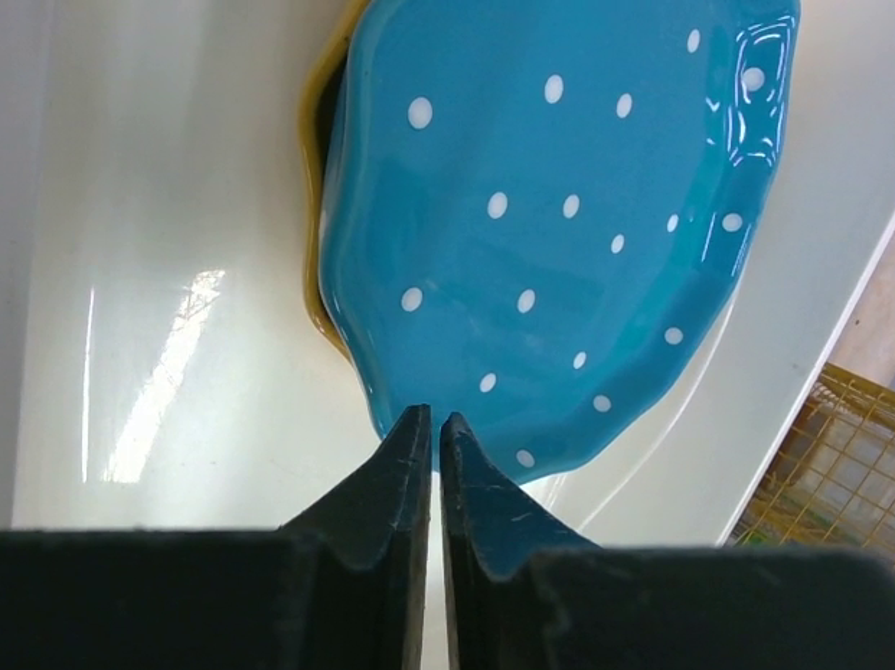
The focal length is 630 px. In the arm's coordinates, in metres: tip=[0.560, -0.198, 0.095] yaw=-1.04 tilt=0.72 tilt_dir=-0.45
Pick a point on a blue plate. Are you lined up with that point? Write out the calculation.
Blue plate: pixel (554, 154)
Spot straight below the gripper: (377, 382)
Offset right in the image ~ 0.069 m
Offset up in the image ~ 0.051 m
Image right, in the arm's axes = (cos(yaw), sin(yaw)) = (cos(-1.04), sin(-1.04)) = (0.506, -0.862)
Image up, in the arm's axes = (-sin(yaw), cos(yaw)) = (0.862, 0.506)
Move = offset right * image right + offset up * image up = 0.069 * (0.506, -0.862) + 0.051 * (0.862, 0.506) = (0.079, -0.034) m
New position = tip + move = (0.560, -0.198) + (0.079, -0.034) = (0.639, -0.232) m
Distance to move = sqrt(0.079**2 + (-0.034)**2) = 0.086 m
Lined up (within 0.02 m)? 0.086 >= 0.02, so no
